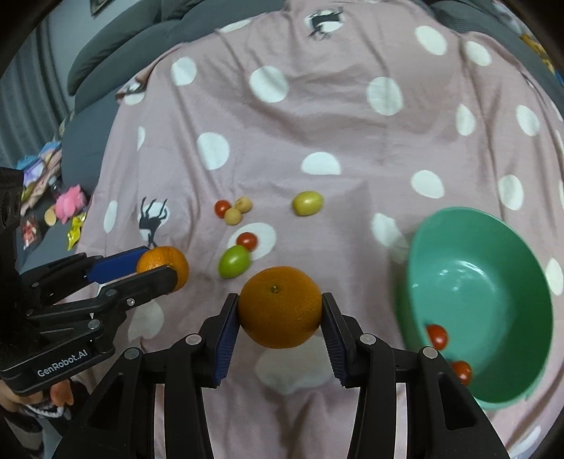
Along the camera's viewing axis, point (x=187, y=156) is thirty-five centimetres out.
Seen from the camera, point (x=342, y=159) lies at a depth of thirty-six centimetres.
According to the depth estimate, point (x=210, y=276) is twenty-seven centimetres from the camera.
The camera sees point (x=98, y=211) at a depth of thirty-seven centimetres.
